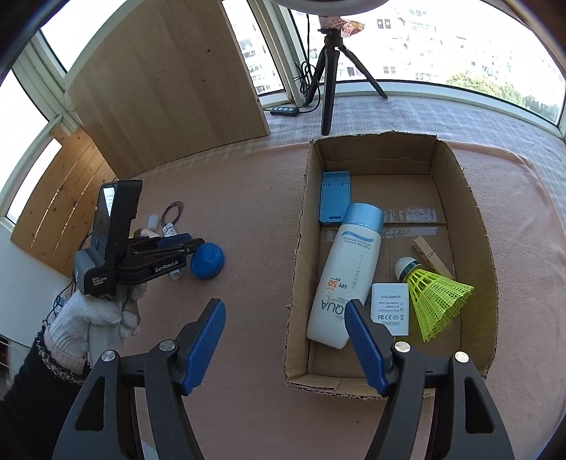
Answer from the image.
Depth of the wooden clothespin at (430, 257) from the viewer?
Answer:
0.184 m
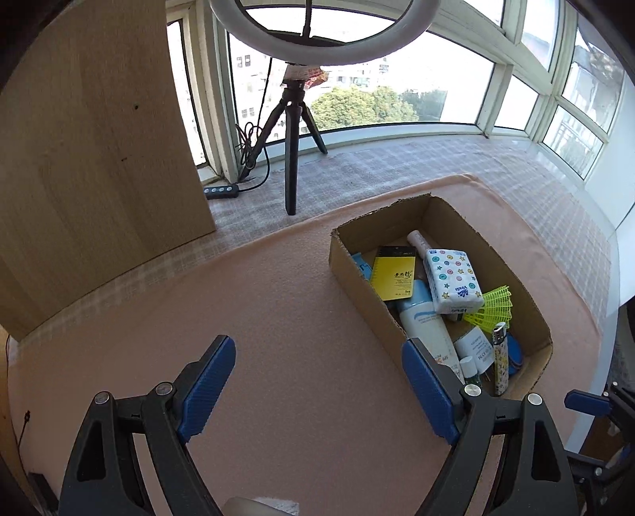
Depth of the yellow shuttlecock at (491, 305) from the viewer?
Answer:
0.218 m
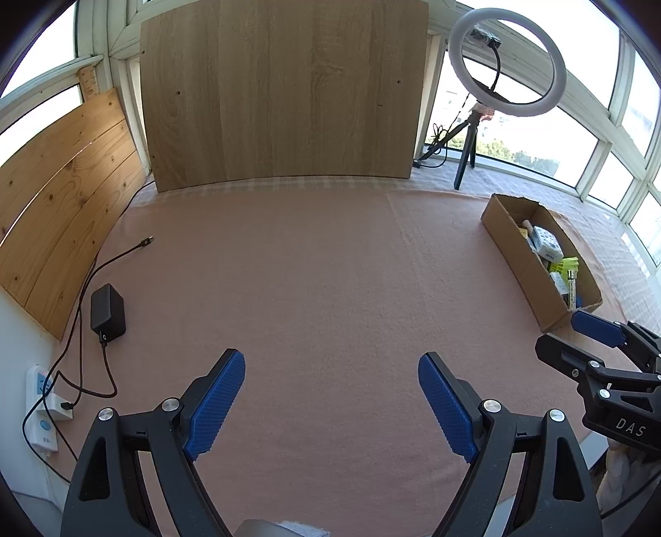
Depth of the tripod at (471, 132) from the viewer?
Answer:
0.443 m
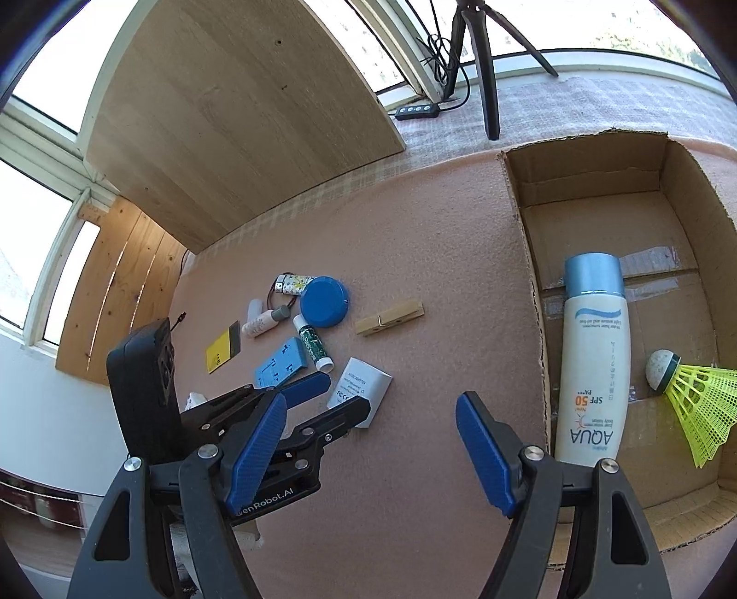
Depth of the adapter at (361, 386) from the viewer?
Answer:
0.214 m
